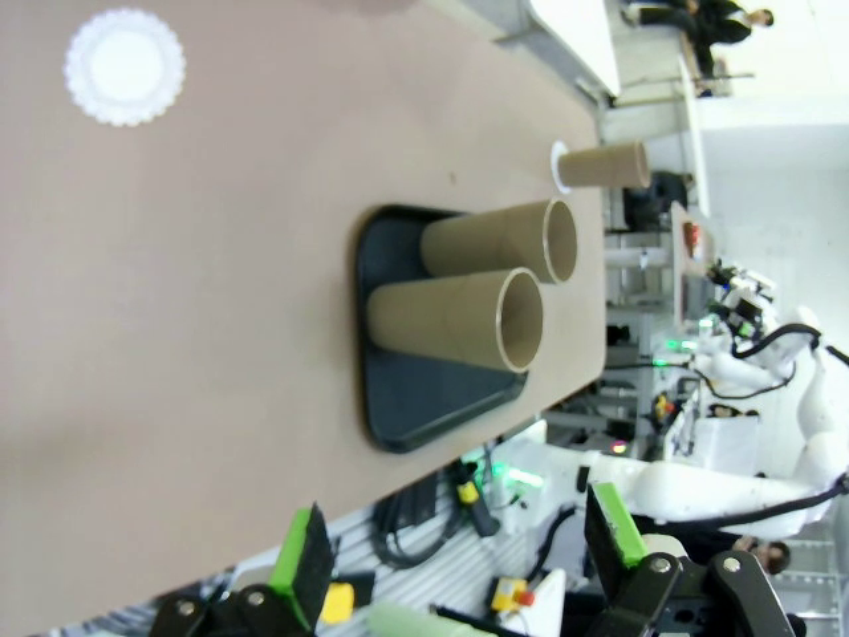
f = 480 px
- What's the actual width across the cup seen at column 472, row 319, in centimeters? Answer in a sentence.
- The width across the cup seen at column 472, row 319 works out to 7.2 cm.
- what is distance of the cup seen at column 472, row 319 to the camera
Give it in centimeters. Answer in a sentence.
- The cup seen at column 472, row 319 sits 37.9 cm from the camera.
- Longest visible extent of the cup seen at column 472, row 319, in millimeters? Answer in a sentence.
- A ruler laid along the cup seen at column 472, row 319 would read about 162 mm.
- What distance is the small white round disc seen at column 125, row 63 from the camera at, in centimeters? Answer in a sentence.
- Along the camera's viewing axis, the small white round disc seen at column 125, row 63 is 26.8 cm out.
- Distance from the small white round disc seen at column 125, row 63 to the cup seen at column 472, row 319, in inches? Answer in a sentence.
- Measured in 3D, the distance from the cup seen at column 472, row 319 to the small white round disc seen at column 125, row 63 is 13.3 in.
